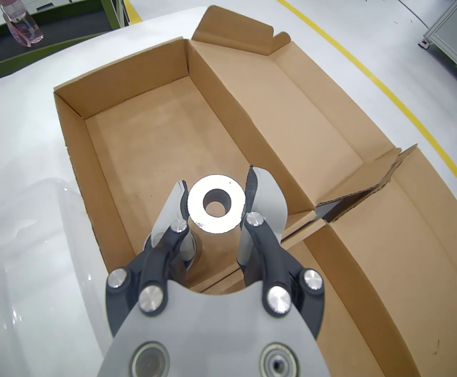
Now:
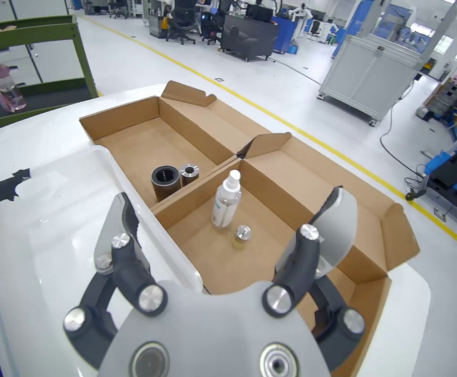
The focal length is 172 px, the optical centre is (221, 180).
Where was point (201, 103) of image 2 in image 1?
[262, 49]
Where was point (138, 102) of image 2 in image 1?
[151, 52]
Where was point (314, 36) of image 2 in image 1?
out of view
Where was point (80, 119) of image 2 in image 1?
[56, 90]
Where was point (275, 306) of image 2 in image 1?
on the gripper
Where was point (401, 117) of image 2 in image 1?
out of view
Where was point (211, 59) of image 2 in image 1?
out of view
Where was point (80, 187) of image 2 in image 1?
[53, 221]
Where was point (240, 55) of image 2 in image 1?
out of view
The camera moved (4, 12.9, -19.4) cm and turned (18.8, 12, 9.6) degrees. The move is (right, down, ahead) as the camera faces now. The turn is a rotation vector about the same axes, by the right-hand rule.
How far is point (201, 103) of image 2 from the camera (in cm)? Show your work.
Same point in image 1: (262, 49)
Lens distortion: too large to triangulate
Estimated depth ≈ 61.3 cm
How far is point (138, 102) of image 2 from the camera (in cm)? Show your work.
Same point in image 1: (151, 52)
Lens distortion: too large to triangulate
Estimated depth ≈ 46.0 cm
